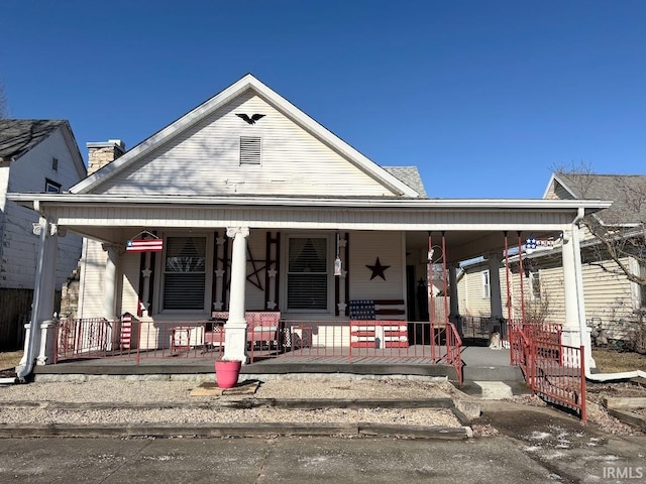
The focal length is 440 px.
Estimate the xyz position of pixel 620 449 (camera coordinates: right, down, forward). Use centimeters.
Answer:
(358, 250, 527)

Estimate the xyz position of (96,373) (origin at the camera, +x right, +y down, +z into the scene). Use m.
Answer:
(-4.54, 2.64, 8.76)

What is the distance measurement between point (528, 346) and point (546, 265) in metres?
13.5

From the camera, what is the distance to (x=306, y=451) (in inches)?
205

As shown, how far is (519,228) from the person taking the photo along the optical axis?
9.38 metres

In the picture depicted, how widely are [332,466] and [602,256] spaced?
15969mm

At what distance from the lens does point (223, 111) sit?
1248cm

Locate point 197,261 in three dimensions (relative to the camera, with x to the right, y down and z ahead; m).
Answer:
(-3.40, 0.53, 11.81)

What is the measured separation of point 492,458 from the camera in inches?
197

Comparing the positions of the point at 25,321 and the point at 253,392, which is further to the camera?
the point at 25,321

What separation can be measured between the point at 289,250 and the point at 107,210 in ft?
14.9

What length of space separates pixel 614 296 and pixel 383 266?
1014 centimetres

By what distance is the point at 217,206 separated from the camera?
9.18 metres

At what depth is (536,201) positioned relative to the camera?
912 centimetres

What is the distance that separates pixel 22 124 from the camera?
20.1 metres

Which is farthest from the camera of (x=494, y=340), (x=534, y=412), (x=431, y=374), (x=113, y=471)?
(x=494, y=340)

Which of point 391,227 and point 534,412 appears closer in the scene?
point 534,412

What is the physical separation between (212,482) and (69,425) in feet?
8.95

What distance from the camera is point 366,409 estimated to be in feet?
22.1

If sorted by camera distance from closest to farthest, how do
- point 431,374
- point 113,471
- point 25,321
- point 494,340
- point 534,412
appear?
1. point 113,471
2. point 534,412
3. point 431,374
4. point 494,340
5. point 25,321

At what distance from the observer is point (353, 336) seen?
11.1 meters

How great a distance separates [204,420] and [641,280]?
13.4 m

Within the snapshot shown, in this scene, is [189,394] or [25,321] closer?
[189,394]
